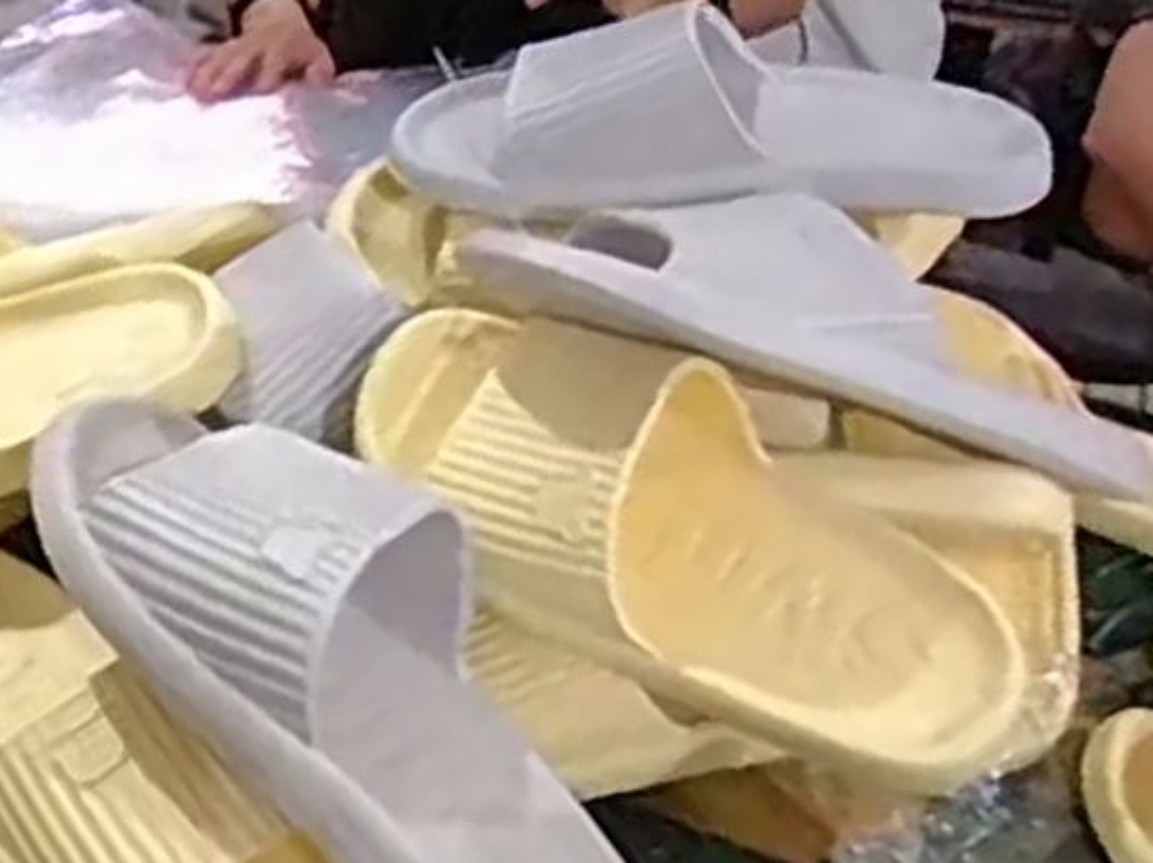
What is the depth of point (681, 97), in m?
0.678
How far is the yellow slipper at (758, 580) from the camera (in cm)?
60.1
